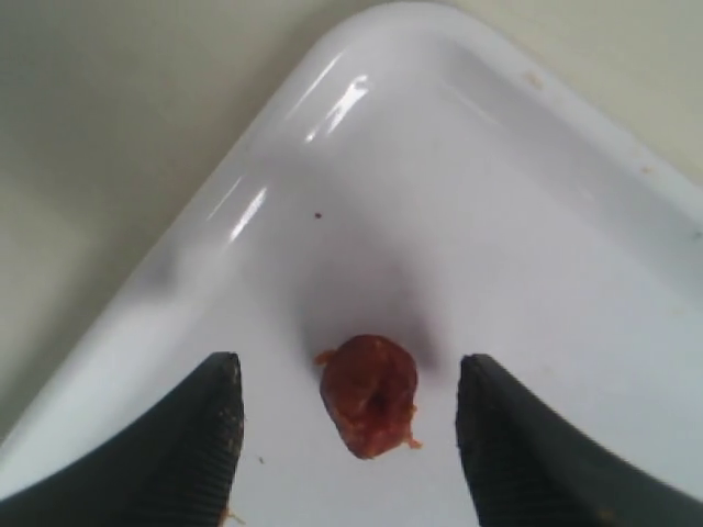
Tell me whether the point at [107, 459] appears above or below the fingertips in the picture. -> Below.
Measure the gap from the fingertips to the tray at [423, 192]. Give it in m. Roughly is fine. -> Approximately 0.05 m.
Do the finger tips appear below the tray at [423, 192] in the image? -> Yes.
